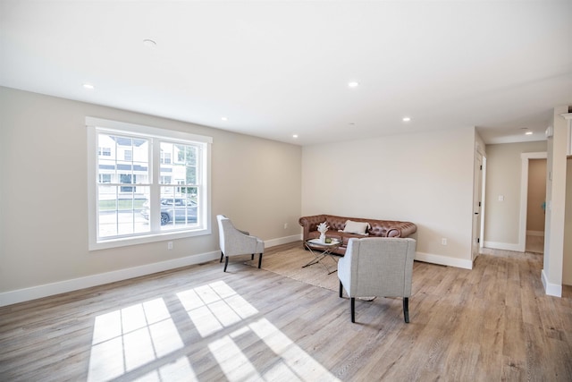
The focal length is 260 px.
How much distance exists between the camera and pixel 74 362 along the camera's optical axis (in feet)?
6.80

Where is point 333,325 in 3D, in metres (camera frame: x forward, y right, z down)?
(2.67, 0.50, 1.40)

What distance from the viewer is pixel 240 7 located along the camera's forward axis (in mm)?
1624

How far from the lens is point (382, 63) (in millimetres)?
2309

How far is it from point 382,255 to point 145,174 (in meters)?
3.75

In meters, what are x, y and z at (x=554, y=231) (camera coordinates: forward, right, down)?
(3.44, 3.60, 0.54)

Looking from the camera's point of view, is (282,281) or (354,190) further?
(354,190)

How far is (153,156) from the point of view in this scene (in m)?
4.23

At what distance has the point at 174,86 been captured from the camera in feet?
9.59

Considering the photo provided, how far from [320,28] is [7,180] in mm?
3812

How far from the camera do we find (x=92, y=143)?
3.57 meters

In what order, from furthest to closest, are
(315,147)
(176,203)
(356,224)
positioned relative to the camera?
(315,147)
(356,224)
(176,203)

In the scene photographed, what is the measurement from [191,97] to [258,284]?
2.73 meters

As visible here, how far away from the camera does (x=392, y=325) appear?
8.83 ft

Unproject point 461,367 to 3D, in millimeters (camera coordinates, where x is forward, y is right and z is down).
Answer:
(2066, 1417, 1421)

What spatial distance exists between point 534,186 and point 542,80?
673 cm

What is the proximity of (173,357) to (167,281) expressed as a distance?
1865mm

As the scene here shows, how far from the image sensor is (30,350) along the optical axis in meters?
2.21

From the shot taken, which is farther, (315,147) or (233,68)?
(315,147)

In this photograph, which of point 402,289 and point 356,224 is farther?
point 356,224

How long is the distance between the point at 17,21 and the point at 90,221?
98.8 inches

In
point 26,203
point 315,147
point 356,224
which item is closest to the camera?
point 26,203

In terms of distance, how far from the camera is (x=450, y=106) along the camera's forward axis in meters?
3.48
